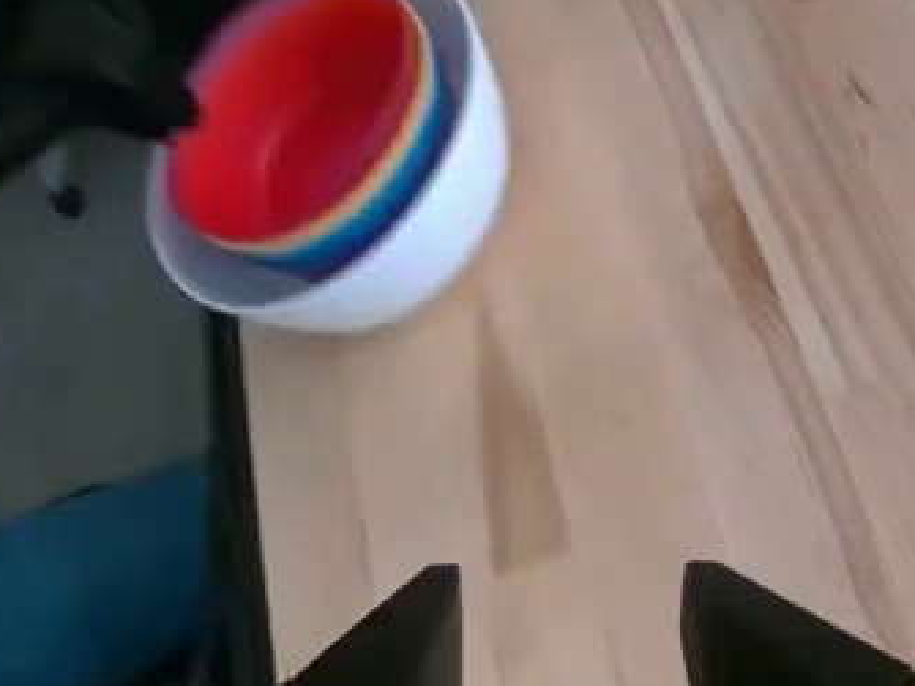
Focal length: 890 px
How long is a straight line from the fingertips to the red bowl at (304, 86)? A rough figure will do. The gap is 35 cm.
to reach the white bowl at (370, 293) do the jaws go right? no
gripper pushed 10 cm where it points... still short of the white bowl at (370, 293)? yes
